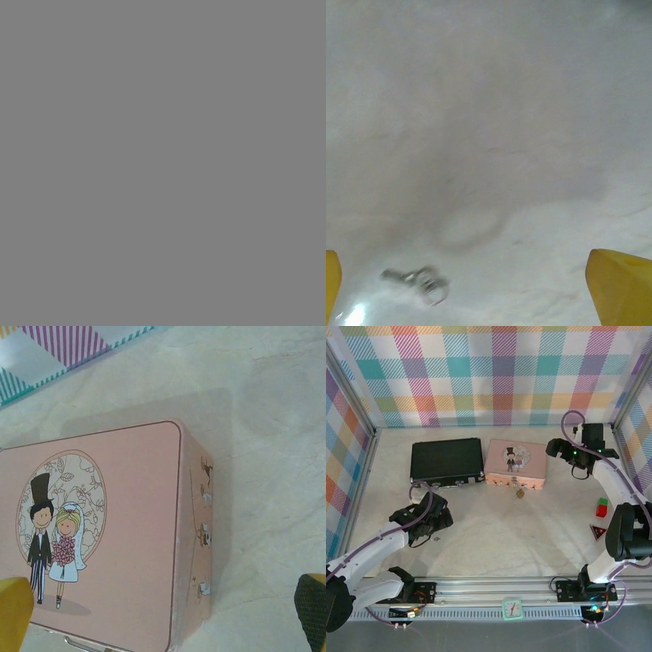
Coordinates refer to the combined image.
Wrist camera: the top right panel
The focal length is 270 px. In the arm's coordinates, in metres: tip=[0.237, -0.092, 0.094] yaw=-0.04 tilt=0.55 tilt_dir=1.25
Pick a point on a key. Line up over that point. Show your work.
Key: at (415, 280)
Where the gripper would land: (441, 228)
Gap right in the picture ≈ -0.017 m
Gap up in the picture ≈ -0.033 m
Picture right, in the arm's axes = (cos(yaw), sin(yaw)) = (cos(-0.04), sin(-0.04)) = (0.999, -0.040)
Picture up, in the arm's axes = (-sin(yaw), cos(yaw)) = (0.040, 0.999)
Move = gap right · picture right + gap up · picture up = -0.017 · (0.999, -0.040) + (-0.033) · (0.040, 0.999) = (-0.018, -0.032) m
Target = tip + move = (0.237, -0.092) + (-0.018, -0.032) = (0.219, -0.124) m
Distance to move = √((-0.018)² + (-0.032)²) = 0.037 m
Already lined up (within 0.02 m)? 0.037 ≥ 0.02, so no
